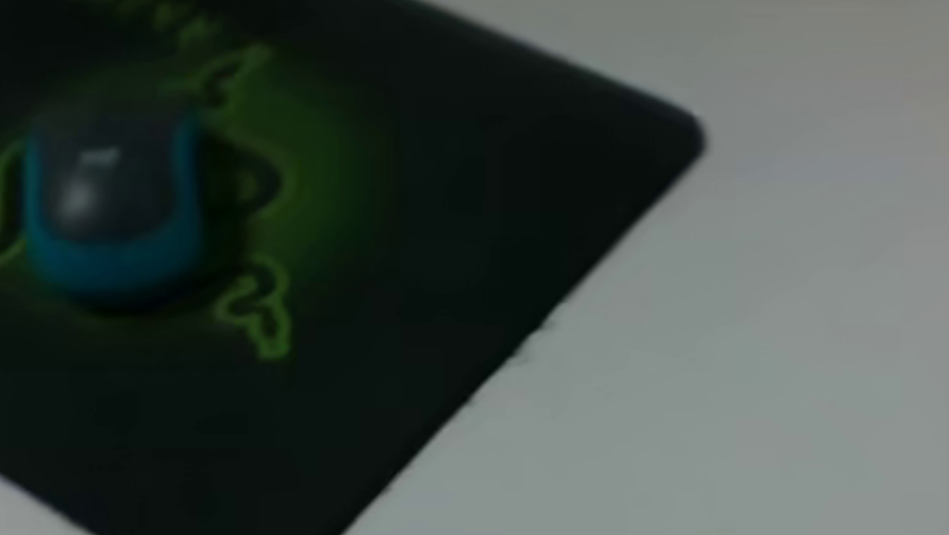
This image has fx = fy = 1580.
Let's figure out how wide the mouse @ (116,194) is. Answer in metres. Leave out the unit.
0.055
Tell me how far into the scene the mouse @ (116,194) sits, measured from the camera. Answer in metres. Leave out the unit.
0.492
